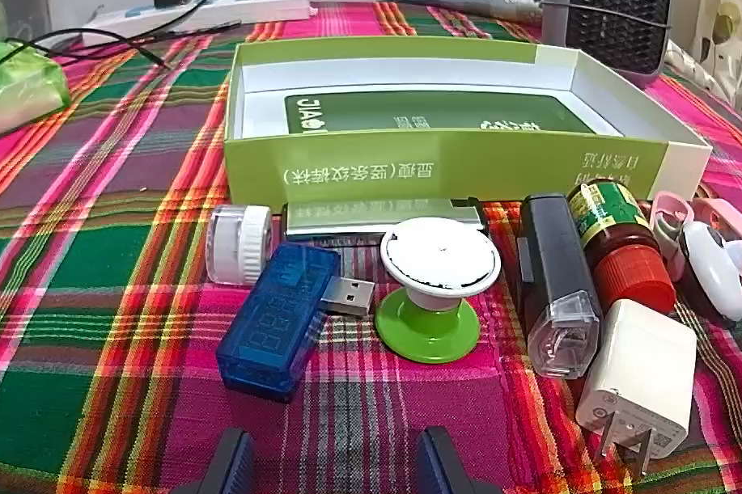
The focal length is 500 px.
### In the camera's view, should the gripper head left or right to get from the white charger to the blue USB meter?
left

### Always grabbing the leftmost remaining item in view, which of the blue USB meter or the white charger gets picked second?
the white charger

